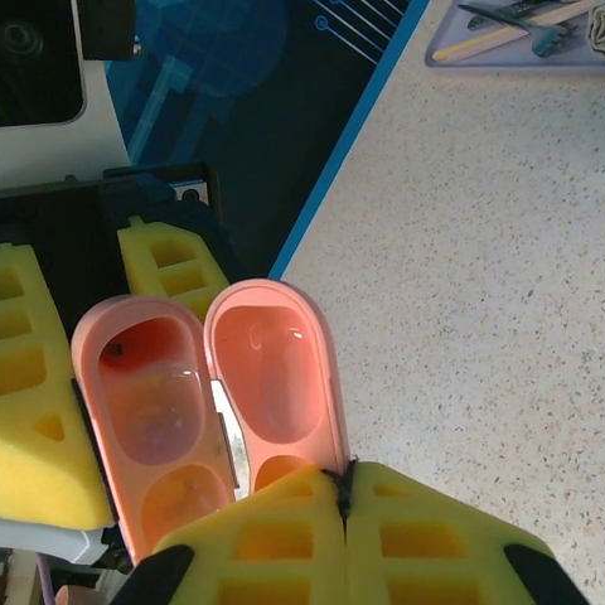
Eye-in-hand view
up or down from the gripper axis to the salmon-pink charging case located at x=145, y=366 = Up.
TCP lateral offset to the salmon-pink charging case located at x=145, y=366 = 4 cm to the left.
